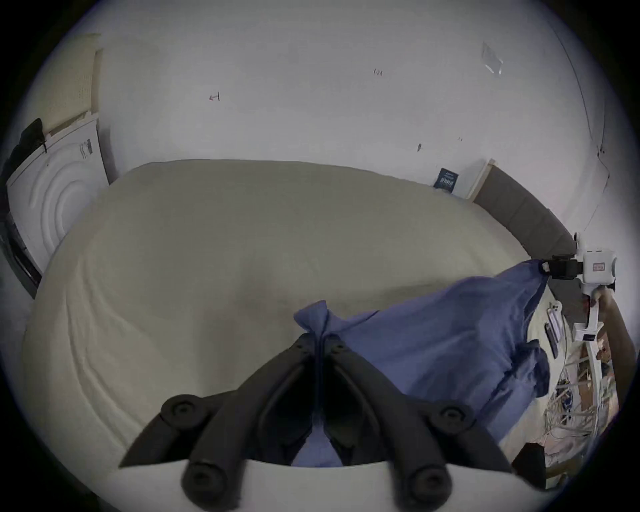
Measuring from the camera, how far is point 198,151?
2.078ft

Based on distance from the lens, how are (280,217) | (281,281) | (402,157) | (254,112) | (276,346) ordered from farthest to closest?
1. (402,157)
2. (254,112)
3. (280,217)
4. (281,281)
5. (276,346)

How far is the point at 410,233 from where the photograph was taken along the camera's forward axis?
47.0cm

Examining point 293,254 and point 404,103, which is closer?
point 293,254

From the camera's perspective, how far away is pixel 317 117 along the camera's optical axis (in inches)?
25.29

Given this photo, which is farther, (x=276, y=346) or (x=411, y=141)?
(x=411, y=141)

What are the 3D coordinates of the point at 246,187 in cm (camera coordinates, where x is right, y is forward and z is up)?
(-21.2, 49.3, 20.0)

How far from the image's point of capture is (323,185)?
583 mm

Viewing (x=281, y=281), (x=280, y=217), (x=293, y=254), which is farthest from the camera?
(x=280, y=217)

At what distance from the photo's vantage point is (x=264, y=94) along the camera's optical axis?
1.748 feet

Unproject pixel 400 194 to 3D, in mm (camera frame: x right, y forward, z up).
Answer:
(314, 670, 245)

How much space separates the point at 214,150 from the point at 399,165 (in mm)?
897

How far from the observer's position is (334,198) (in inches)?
20.76

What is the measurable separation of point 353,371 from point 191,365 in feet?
0.729

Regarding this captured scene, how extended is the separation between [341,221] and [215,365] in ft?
1.256

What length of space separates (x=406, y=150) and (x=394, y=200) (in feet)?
1.413

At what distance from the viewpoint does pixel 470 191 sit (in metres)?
1.008

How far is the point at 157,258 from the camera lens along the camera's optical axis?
267 mm

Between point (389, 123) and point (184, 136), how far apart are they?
91.9cm

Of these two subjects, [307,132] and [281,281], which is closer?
[281,281]

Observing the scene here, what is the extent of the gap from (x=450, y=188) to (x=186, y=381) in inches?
56.92

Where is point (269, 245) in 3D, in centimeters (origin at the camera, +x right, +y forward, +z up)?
(-9.5, 34.2, 2.0)

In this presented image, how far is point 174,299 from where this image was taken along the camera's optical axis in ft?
0.748
